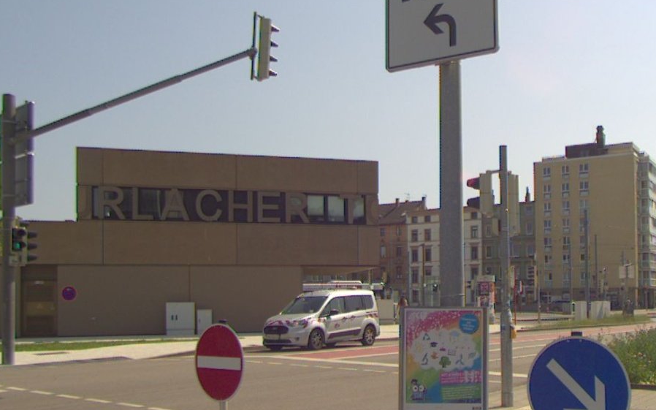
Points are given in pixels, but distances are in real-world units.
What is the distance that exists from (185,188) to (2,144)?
13.9 metres

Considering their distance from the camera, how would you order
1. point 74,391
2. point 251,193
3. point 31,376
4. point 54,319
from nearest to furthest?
point 74,391
point 31,376
point 54,319
point 251,193

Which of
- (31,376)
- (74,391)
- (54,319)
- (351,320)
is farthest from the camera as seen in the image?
(54,319)

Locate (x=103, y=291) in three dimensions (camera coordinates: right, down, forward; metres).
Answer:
(-9.23, 3.52, 30.59)

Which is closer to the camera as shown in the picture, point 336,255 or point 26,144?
point 26,144

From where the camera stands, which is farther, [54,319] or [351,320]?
[54,319]

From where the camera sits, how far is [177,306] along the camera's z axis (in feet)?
100

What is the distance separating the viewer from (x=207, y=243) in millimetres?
31643

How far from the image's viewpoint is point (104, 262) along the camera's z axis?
30.7 metres

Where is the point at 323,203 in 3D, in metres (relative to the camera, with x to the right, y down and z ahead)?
(-0.15, -0.02, 33.08)

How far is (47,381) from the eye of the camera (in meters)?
12.3

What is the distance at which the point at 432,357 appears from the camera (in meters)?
5.36

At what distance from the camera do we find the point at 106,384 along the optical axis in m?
11.8

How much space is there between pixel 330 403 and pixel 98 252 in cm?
2288

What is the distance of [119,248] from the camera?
3092 centimetres

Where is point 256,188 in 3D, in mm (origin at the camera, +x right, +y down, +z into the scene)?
(-3118, -644, 32361)

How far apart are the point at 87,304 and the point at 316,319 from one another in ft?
43.3

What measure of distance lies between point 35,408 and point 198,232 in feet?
73.3

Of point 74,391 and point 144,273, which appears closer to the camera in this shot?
point 74,391

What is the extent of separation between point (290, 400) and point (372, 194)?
78.1ft

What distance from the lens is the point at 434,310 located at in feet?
17.7

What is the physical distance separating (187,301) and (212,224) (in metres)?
3.41

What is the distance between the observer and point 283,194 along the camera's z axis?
107 ft
